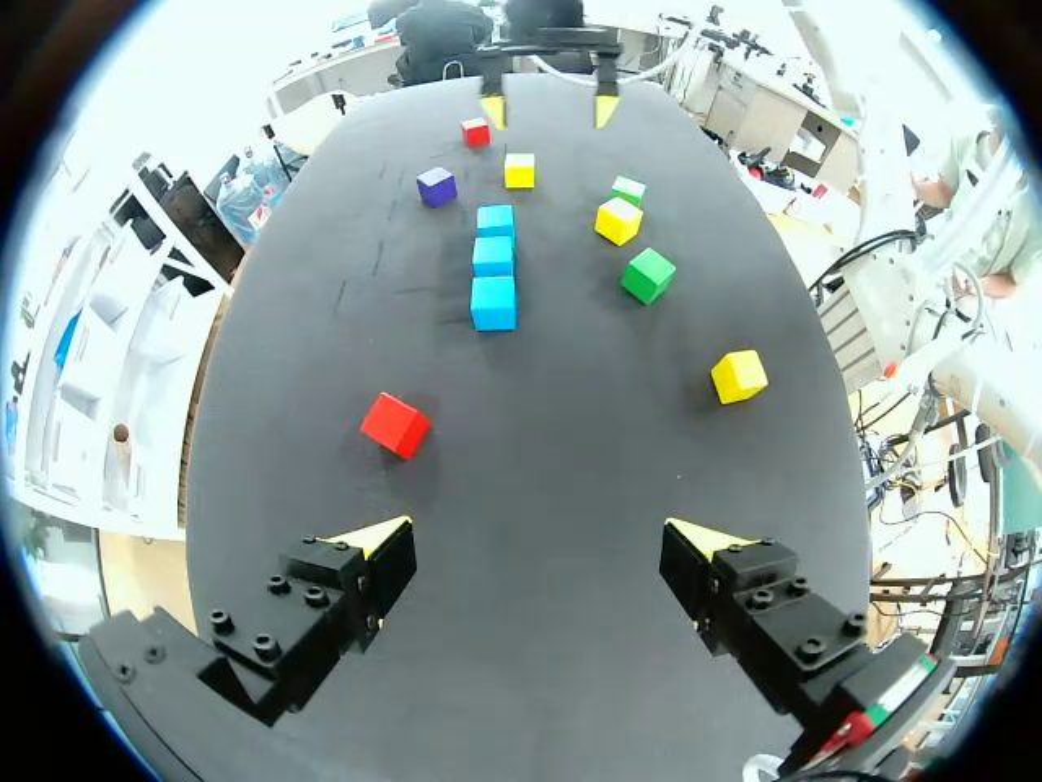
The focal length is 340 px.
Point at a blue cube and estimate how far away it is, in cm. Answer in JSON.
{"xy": [494, 294], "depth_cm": 23.5}
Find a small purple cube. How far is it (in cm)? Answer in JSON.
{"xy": [435, 183], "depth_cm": 28.4}
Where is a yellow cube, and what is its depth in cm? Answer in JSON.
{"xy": [739, 378], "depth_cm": 21.5}
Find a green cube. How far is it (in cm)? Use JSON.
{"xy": [648, 272], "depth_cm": 24.6}
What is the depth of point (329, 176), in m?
0.350
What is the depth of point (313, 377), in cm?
24.3
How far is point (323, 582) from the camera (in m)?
0.061
